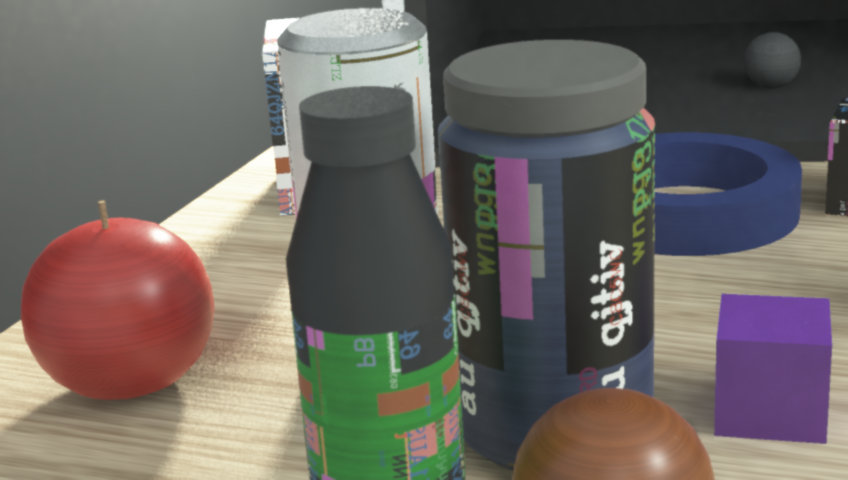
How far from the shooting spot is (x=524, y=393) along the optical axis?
1.372 feet

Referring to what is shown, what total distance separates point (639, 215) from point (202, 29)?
79.1 centimetres

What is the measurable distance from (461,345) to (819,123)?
37.0cm

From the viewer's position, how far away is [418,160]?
0.47 m

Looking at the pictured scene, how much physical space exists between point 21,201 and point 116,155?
0.12 metres

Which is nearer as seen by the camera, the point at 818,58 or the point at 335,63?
the point at 335,63

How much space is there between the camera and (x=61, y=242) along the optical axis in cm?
48.6

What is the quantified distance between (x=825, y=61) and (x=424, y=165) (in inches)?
17.86

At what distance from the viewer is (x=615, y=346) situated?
1.363ft

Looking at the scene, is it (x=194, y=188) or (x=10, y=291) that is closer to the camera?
(x=10, y=291)

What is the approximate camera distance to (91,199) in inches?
39.52

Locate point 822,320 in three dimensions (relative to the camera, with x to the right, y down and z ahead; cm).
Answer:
(13.4, 2.7, 44.6)

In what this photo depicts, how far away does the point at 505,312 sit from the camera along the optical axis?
41.0 cm

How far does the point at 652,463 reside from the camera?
13.73 inches

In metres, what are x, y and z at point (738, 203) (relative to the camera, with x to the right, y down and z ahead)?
(0.139, -0.016, 0.587)

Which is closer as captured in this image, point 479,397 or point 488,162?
point 488,162

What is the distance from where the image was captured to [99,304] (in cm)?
46.6
